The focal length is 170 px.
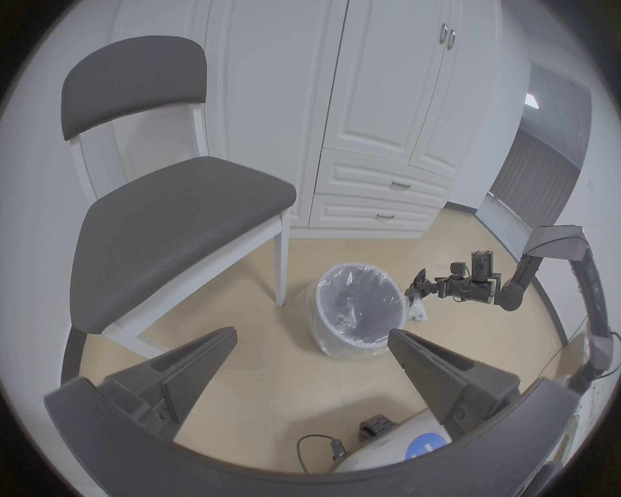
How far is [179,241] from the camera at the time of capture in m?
0.16

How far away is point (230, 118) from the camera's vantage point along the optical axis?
0.42 meters

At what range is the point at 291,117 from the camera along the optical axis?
1.491 ft

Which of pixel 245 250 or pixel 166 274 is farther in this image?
pixel 245 250

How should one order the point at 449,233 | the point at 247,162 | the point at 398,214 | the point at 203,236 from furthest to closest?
the point at 449,233 > the point at 398,214 > the point at 247,162 > the point at 203,236

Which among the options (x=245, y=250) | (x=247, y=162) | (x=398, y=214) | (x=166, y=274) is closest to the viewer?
(x=166, y=274)

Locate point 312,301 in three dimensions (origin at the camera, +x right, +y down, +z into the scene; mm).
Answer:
(4, 124, 389)

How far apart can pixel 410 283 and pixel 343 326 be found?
486mm

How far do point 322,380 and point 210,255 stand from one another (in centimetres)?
47.2

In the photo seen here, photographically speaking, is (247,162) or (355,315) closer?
(355,315)

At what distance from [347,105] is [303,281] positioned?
66.8 cm

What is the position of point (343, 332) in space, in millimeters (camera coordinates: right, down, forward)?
(97, 247, 462)

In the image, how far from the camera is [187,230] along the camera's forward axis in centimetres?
17.7

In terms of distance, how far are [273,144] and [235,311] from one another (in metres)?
0.59

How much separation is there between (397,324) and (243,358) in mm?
447

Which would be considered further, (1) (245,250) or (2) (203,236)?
(1) (245,250)

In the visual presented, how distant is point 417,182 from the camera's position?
695mm

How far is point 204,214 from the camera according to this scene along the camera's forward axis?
7.99 inches

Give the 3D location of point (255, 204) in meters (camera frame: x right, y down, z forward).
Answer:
(-0.080, -0.065, 0.234)

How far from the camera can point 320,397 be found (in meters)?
0.39

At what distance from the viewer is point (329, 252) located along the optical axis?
82.1 centimetres

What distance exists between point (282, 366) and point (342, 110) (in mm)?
840

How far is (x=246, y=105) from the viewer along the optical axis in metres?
0.40
